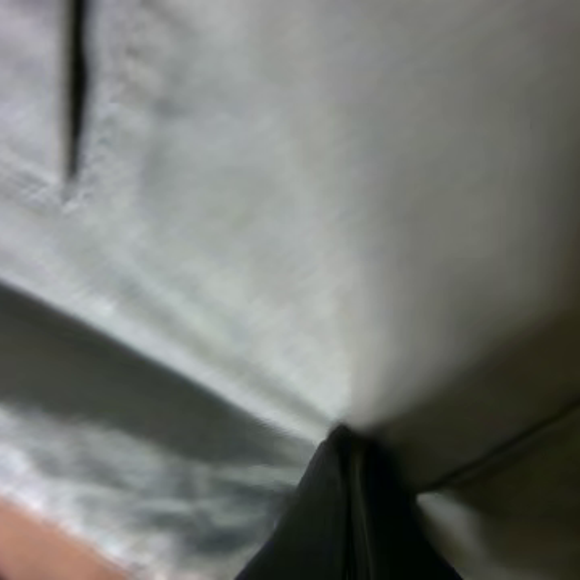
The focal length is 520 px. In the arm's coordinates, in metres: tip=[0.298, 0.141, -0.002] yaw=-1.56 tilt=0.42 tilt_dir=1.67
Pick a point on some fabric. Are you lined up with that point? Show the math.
Fabric: pixel (318, 192)
Going straight down, the gripper lands at: (371, 436)
Offset right in the picture: about -0.009 m
Offset up in the picture: about 0.049 m
Picture right, in the arm's axes = (cos(yaw), sin(yaw)) = (cos(-1.56), sin(-1.56)) = (0.011, -1.000)
Picture up, in the arm's axes = (-sin(yaw), cos(yaw)) = (1.000, 0.011)
Move = offset right * picture right + offset up * picture up = -0.009 * (0.011, -1.000) + 0.049 * (1.000, 0.011) = (0.049, 0.010) m
New position = tip + move = (0.298, 0.141) + (0.049, 0.010) = (0.347, 0.151) m
Length of the move = sqrt(0.049^2 + 0.010^2) = 0.050 m
Lined up (within 0.02 m)? 0.050 >= 0.02, so no
